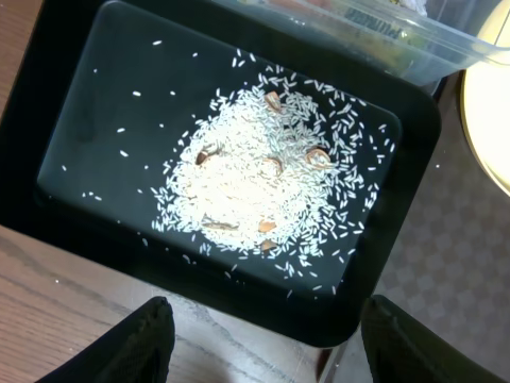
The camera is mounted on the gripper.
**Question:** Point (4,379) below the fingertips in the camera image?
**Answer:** yes

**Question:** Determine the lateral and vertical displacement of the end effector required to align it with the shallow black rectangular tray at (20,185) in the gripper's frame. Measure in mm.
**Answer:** 179 to the left, 34 down

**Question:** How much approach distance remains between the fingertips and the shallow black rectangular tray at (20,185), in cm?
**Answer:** 15.7

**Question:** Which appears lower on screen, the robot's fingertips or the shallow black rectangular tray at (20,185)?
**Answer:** the robot's fingertips

